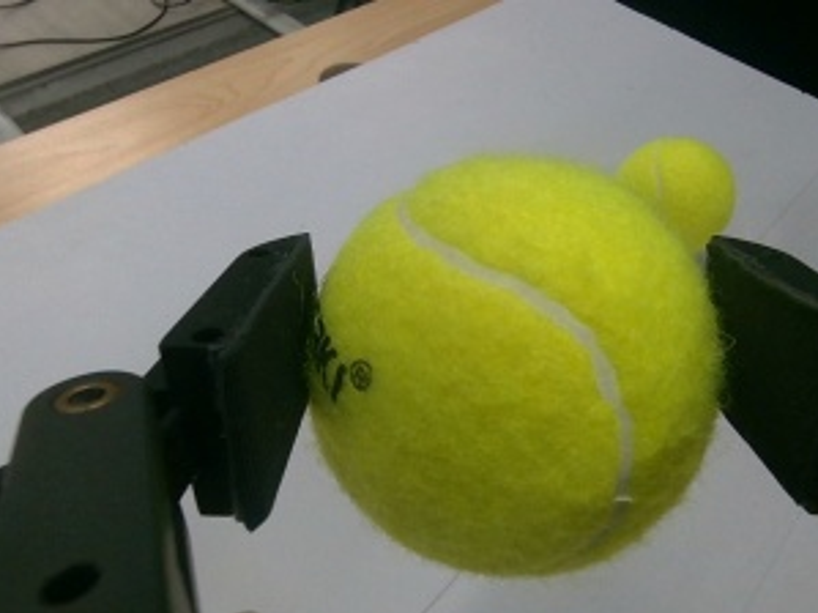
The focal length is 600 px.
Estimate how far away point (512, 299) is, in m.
0.08
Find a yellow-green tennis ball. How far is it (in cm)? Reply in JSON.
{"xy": [515, 368], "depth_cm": 8.1}
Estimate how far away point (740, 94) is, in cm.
46.9
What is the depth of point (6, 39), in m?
1.58
